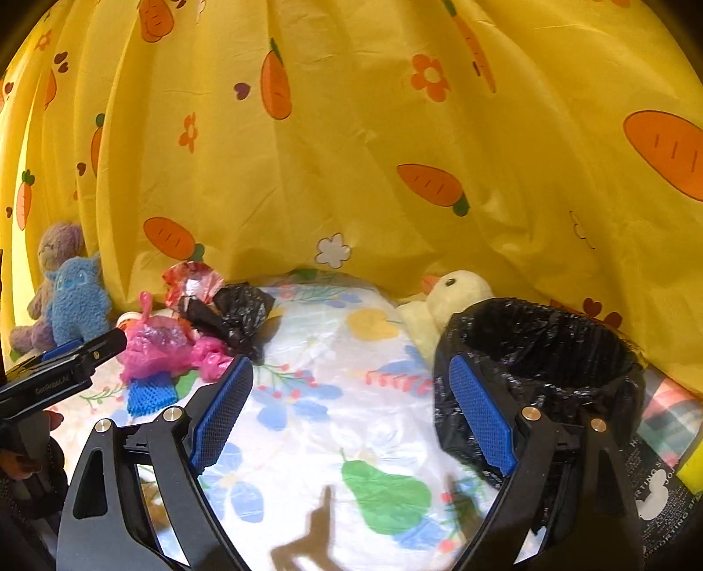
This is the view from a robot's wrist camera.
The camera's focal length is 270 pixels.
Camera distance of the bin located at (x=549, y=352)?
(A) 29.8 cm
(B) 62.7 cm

A

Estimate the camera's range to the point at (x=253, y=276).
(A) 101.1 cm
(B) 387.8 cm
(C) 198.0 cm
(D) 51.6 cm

D

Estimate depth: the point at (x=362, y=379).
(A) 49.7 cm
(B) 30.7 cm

B

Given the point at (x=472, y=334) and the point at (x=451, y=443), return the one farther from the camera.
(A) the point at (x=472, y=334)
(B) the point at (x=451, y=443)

A

